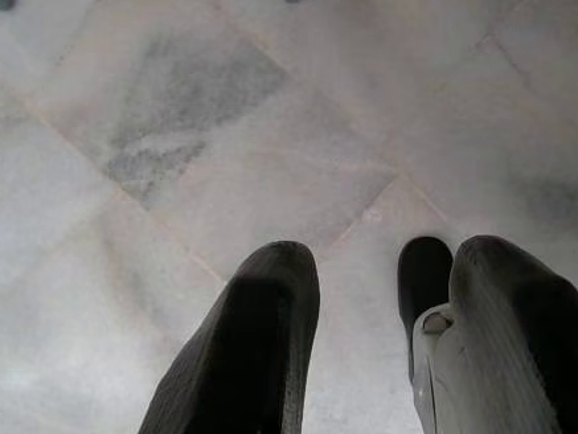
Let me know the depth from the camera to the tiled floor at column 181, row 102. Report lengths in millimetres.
approximately 717 millimeters

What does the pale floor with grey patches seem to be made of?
Marble or similar stone

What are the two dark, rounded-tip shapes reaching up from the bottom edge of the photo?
They look like the fingers of the gripper that the camera is mounted on.

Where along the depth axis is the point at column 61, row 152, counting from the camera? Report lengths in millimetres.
approximately 751 millimeters

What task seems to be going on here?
No clear task can be seen, as the gripper is just open above the floor, with a dark and pale item by its right finger.

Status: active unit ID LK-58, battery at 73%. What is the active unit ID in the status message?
The active unit ID is LK-58.

